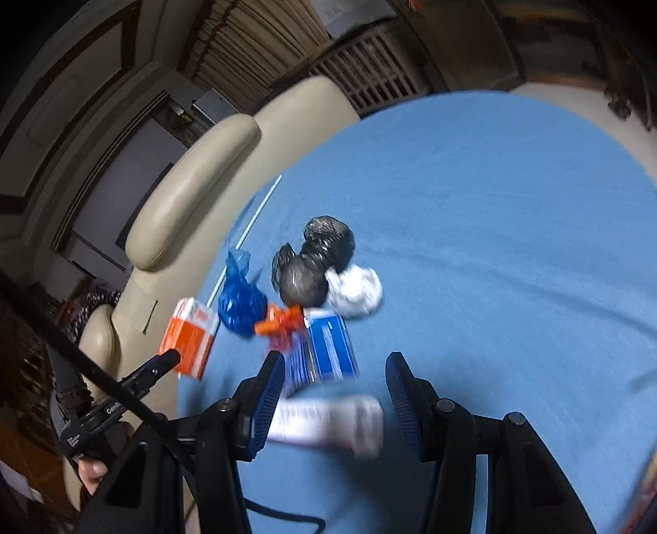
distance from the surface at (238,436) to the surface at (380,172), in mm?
around 364 mm
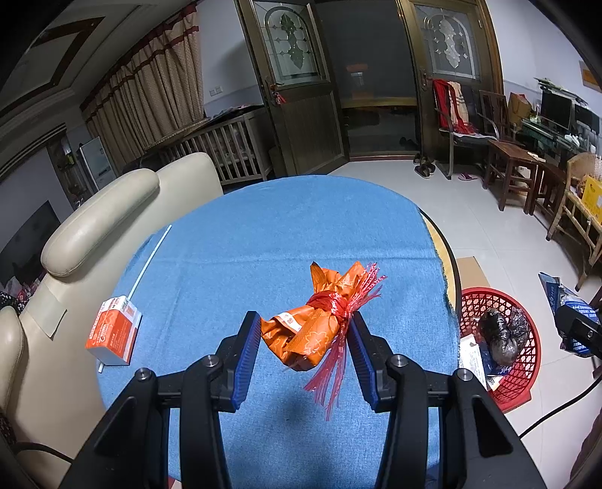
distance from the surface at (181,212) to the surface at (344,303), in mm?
around 918 mm
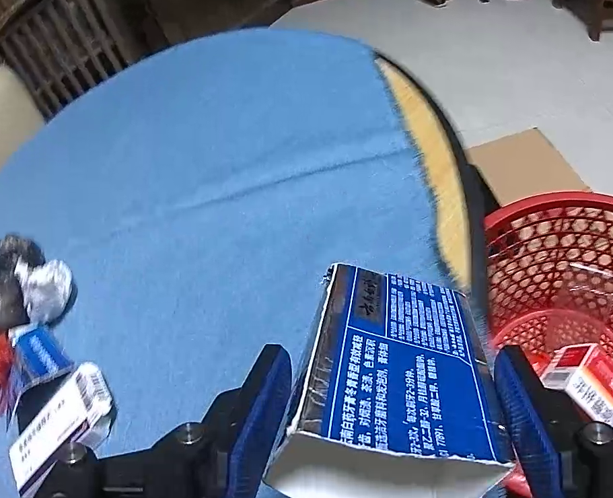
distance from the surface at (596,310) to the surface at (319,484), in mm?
around 357 mm
